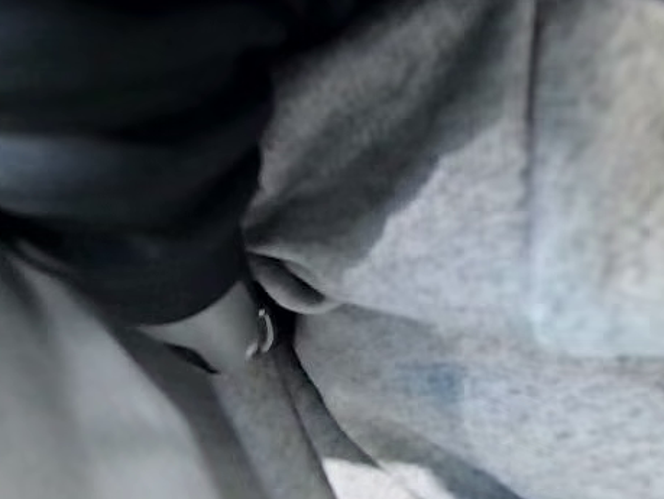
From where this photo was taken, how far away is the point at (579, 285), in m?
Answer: 0.071m.
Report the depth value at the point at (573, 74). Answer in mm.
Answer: 70mm.
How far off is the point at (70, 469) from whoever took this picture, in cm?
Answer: 8.6cm.
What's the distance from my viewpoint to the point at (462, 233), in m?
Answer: 0.075m.
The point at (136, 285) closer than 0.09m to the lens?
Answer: Yes.
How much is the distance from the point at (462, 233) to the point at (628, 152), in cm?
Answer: 2.7cm.
